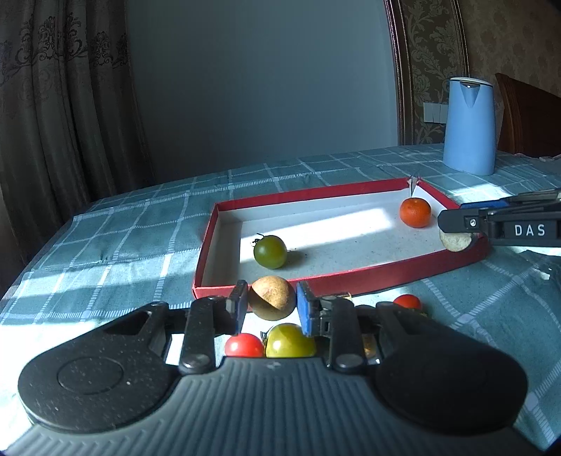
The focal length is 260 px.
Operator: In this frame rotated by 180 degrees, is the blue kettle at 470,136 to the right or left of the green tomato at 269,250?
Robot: Left
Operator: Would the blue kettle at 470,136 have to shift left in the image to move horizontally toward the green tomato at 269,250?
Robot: Yes
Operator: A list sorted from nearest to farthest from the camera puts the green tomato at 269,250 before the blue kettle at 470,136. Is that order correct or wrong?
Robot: Correct
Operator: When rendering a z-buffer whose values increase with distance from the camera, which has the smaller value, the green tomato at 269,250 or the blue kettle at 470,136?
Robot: The green tomato
